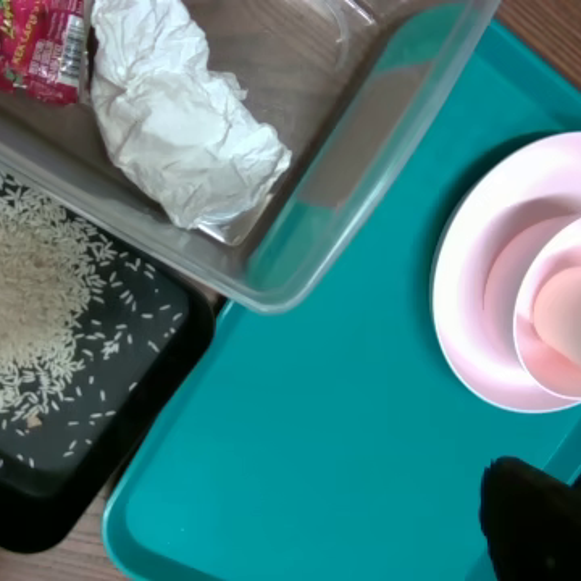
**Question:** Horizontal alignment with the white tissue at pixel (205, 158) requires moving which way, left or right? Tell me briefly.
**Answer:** From what I can see, left.

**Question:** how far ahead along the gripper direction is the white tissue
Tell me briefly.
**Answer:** Roughly 19.0 cm ahead of the tips.

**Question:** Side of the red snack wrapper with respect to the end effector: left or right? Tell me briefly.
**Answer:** Should be left.

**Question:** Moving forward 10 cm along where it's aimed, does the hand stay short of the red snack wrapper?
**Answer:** Yes.

